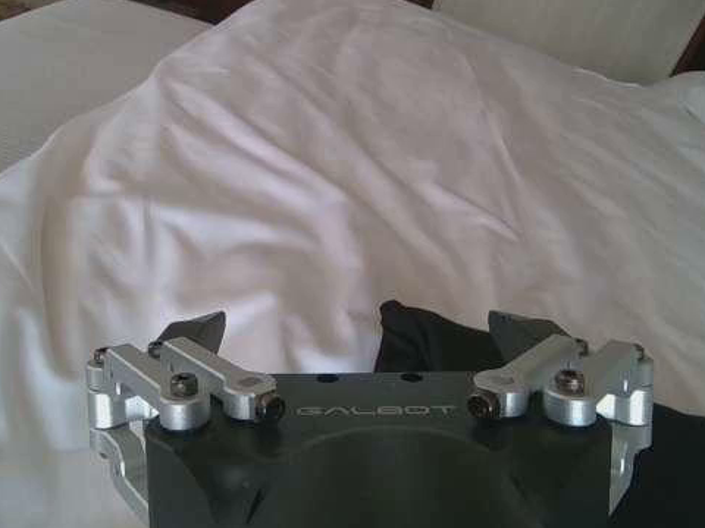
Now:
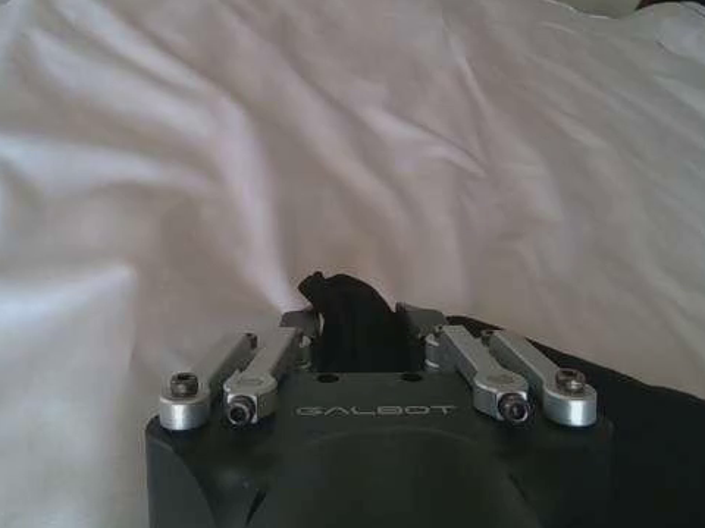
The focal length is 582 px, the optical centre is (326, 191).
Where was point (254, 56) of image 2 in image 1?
[331, 141]
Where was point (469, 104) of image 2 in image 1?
[505, 179]
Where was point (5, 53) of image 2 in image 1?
[154, 143]
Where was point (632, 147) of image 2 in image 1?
[648, 215]
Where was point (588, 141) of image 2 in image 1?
[608, 210]
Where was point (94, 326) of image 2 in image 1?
[256, 339]
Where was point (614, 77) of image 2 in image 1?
[638, 149]
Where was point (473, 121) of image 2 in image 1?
[508, 193]
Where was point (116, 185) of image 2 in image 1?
[249, 245]
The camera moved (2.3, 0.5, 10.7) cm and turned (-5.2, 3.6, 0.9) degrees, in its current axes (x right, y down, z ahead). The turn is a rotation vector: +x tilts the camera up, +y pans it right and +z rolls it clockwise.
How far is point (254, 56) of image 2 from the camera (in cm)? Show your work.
Same point in image 1: (331, 141)
Lens distortion: small
Corrected for the turn = (331, 141) rotated by (5.2, -3.6, -0.9) degrees = (293, 87)
Disparity in x = 293 - 254 = 39 px
Pixels from centre = 293 - 326 = -33 px
Depth = (focal length * move right - pixels from centre * move ahead) / disparity = (582 * 2.3 - (-33) * 10.7) / 39 = (1338.6 - (-353.1)) / 39 = 1691.7 / 39 = 43.4 cm
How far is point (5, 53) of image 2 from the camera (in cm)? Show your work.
Same point in image 1: (154, 143)
Lens distortion: small
Corrected for the turn = (154, 143) rotated by (5.2, -3.6, -0.9) degrees = (110, 91)
Disparity in x = 110 - 5 = 105 px
Pixels from centre = 110 - 326 = -216 px
Depth = (focal length * move right - pixels from centre * move ahead) / disparity = (582 * 2.3 - (-216) * 10.7) / 105 = (1338.6 - (-2311.2)) / 105 = 3649.8 / 105 = 34.8 cm
